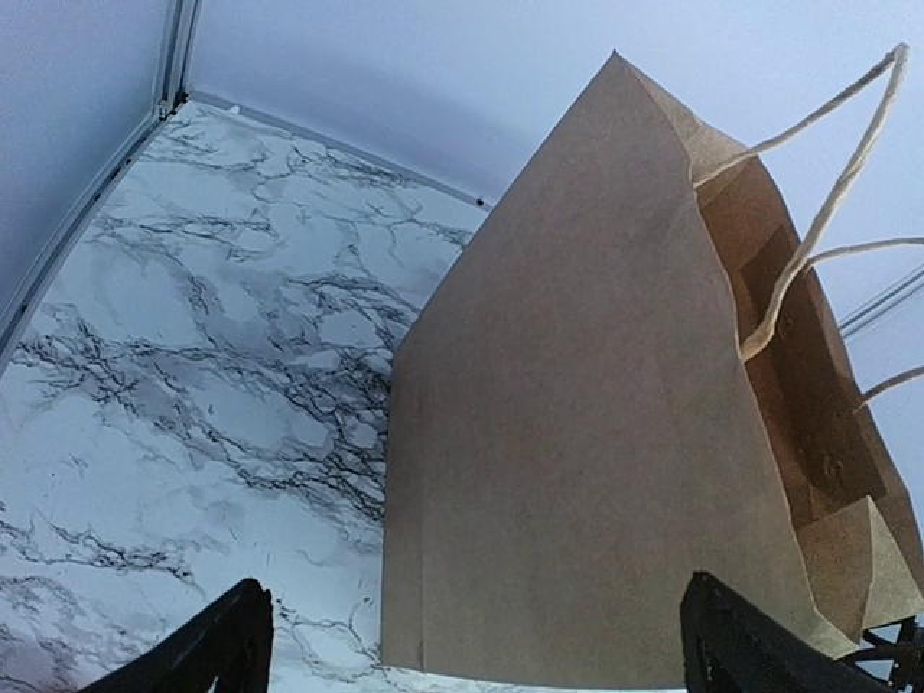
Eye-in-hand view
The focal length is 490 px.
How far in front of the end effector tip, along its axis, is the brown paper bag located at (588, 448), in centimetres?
approximately 7.8cm
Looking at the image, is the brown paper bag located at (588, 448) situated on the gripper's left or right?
right
